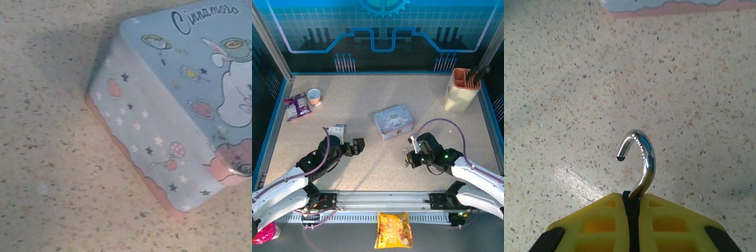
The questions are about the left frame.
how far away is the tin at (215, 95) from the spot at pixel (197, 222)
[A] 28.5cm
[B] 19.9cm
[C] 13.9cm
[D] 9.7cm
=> D
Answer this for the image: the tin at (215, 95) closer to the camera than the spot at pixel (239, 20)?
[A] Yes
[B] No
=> A
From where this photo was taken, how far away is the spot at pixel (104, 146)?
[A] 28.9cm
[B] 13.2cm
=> A
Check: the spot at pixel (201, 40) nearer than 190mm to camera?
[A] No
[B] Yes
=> A
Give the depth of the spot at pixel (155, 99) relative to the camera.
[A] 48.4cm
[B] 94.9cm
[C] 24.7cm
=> C
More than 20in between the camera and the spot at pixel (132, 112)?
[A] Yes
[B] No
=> B
